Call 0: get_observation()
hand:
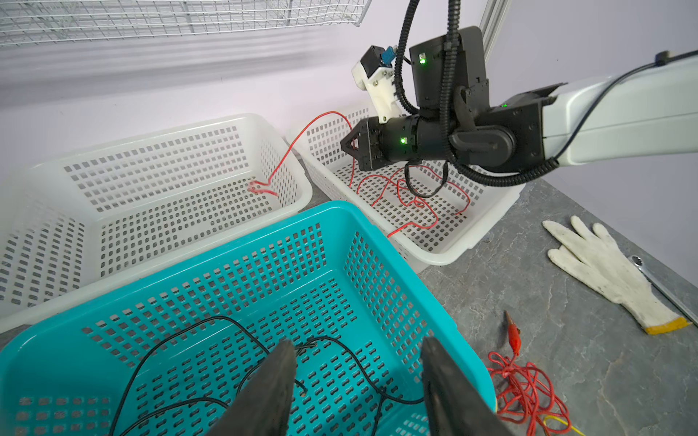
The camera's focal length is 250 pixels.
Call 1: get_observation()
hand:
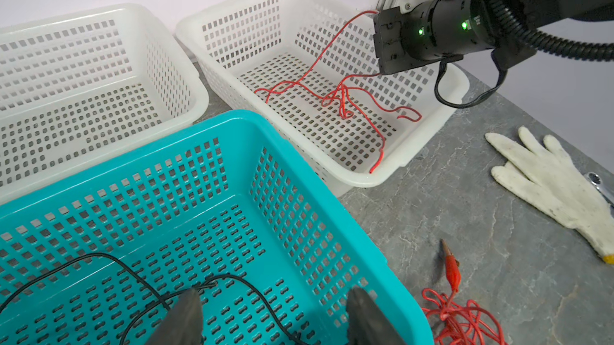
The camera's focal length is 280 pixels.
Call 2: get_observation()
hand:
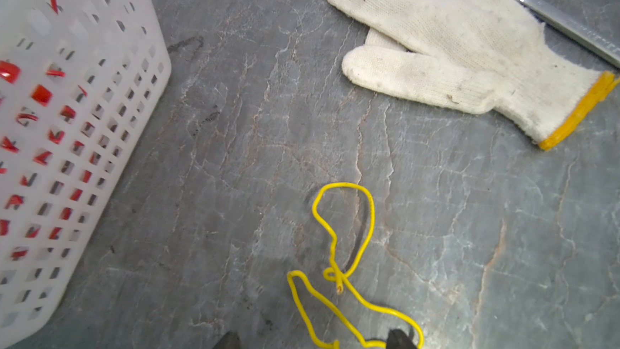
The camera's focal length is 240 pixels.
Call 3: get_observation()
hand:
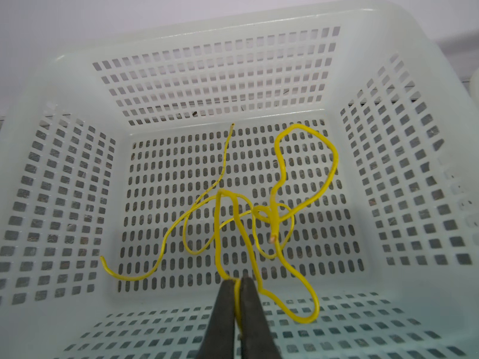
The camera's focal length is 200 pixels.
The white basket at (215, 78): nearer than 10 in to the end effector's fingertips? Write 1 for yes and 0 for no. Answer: 1
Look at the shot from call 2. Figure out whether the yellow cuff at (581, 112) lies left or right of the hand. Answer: right
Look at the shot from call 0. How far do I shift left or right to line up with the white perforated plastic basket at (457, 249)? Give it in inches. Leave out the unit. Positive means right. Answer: 5.0
